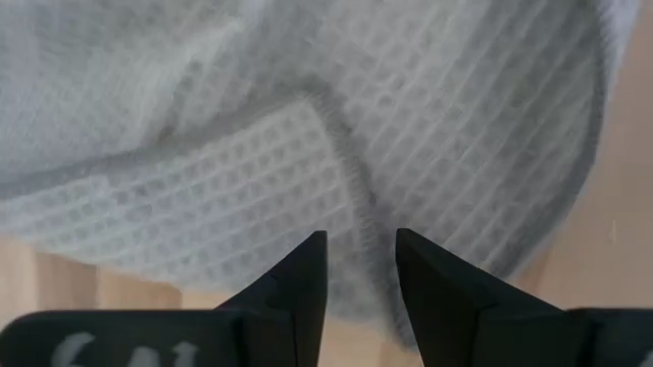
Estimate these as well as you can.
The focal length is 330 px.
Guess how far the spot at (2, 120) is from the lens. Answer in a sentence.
From where the picture was taken, the spot at (2, 120) is about 14.3cm away.
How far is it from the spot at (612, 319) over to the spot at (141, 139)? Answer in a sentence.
distance from the spot at (612, 319) to the spot at (141, 139) is roughly 14.8cm
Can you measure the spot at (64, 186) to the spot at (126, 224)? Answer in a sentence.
The distance separating the spot at (64, 186) and the spot at (126, 224) is roughly 3.2cm.
